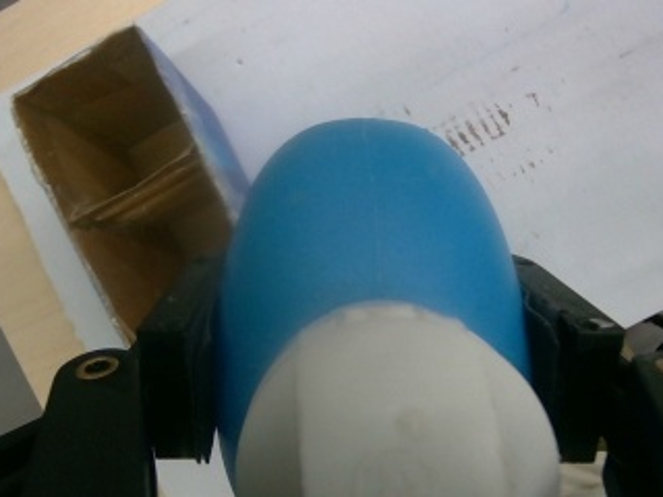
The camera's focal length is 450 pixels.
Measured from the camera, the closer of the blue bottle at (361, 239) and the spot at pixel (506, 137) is the blue bottle at (361, 239).
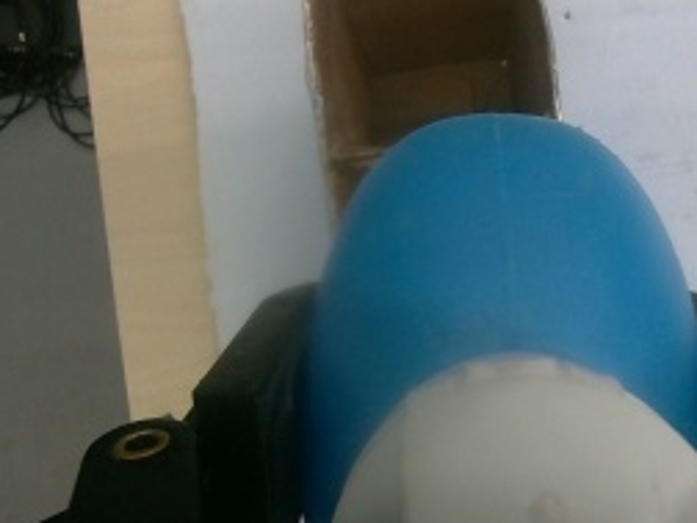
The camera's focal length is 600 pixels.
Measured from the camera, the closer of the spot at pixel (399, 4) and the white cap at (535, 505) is the white cap at (535, 505).
